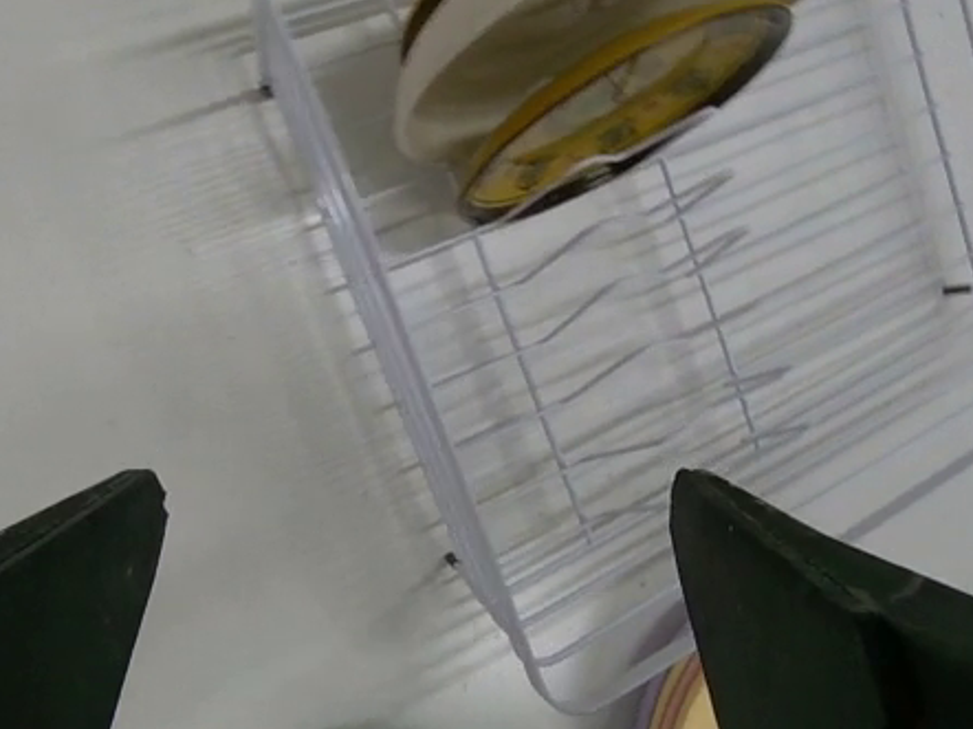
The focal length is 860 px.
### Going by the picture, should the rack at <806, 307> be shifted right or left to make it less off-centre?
left

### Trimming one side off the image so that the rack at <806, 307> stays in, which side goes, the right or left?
left

